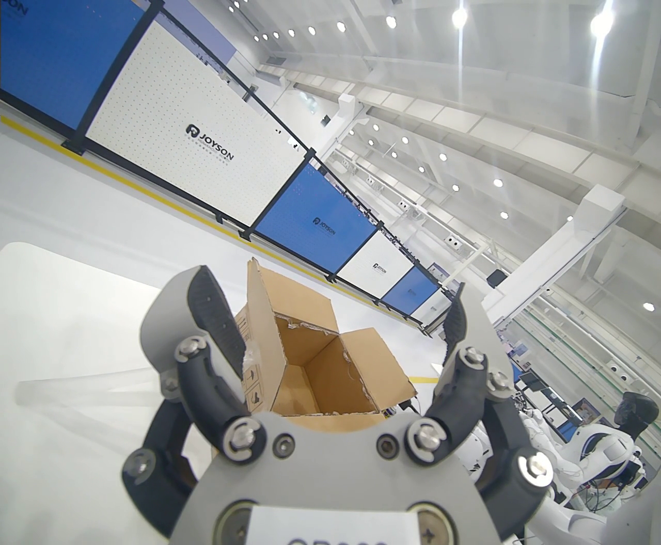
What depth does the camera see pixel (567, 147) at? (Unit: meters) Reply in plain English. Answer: The camera is 6.86 m from pixel (567, 147).
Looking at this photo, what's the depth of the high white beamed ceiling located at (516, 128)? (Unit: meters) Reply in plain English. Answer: About 7.78 m.
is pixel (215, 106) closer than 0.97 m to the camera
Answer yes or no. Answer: No
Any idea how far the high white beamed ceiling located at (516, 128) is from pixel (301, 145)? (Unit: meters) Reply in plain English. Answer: approx 8.97 m
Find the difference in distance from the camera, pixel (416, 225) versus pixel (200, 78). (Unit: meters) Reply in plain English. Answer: Roughly 8.24 m.
